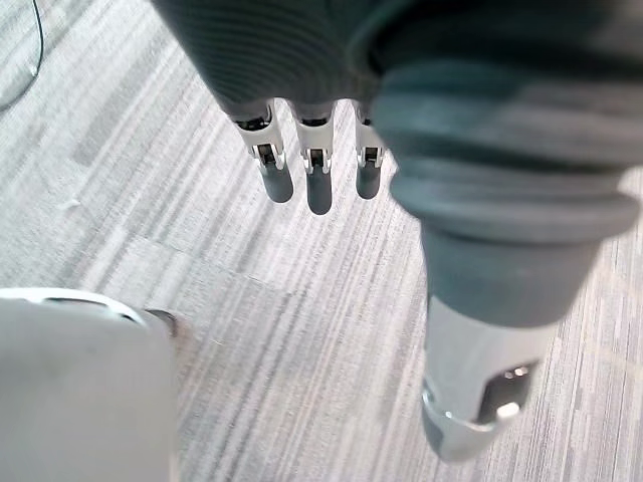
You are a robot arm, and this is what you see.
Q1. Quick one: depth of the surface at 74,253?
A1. About 46.0 centimetres

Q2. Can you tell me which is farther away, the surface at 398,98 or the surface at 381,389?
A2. The surface at 381,389

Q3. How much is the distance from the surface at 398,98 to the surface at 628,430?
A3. About 164.2 centimetres

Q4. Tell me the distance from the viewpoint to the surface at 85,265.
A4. About 46.2 centimetres

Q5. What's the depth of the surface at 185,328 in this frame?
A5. About 49.3 centimetres

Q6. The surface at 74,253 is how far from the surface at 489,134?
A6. About 58.2 centimetres

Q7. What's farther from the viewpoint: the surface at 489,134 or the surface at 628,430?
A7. The surface at 628,430

